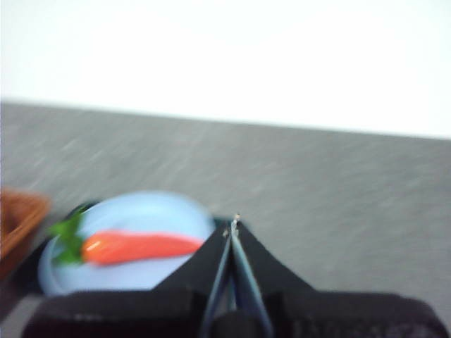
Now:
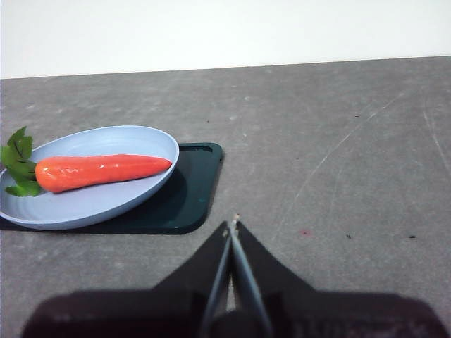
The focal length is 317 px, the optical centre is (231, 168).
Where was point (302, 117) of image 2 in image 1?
[322, 199]
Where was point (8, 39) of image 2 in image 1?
[49, 72]
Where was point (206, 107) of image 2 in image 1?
[232, 171]
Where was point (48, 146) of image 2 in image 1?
[91, 213]
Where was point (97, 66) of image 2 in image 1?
[131, 106]
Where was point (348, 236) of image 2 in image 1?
out of view
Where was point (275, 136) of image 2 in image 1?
[297, 218]
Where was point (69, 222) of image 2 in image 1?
hidden
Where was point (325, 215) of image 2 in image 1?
hidden
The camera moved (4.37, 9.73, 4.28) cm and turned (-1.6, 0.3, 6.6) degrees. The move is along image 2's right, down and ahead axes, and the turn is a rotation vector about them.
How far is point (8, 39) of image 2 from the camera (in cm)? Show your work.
Same point in image 1: (49, 72)
Lens distortion: small
Corrected for the turn = (49, 72) rotated by (1.6, -0.3, -6.6) degrees = (35, 84)
Shift in y = 84 - 39 = 45 px
Pixels from centre = 84 - 168 = -84 px
Depth = (focal length * move down - pixels from centre * move ahead) / shift = (317 * 9.73 - (-84) * 4.28) / 45 = (3084.41 - (-359.52)) / 45 = 3443.93 / 45 = 76.5 cm
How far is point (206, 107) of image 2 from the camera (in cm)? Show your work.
Same point in image 1: (232, 171)
Lens distortion: small
Corrected for the turn = (232, 171) rotated by (1.6, -0.3, -6.6) degrees = (230, 162)
Shift in y = 162 - 107 = 55 px
Pixels from centre = 162 - 168 = -6 px
Depth = (focal length * move down - pixels from centre * move ahead) / shift = (317 * 9.73 - (-6) * 4.28) / 55 = (3084.41 - (-25.68)) / 55 = 3110.09 / 55 = 56.5 cm
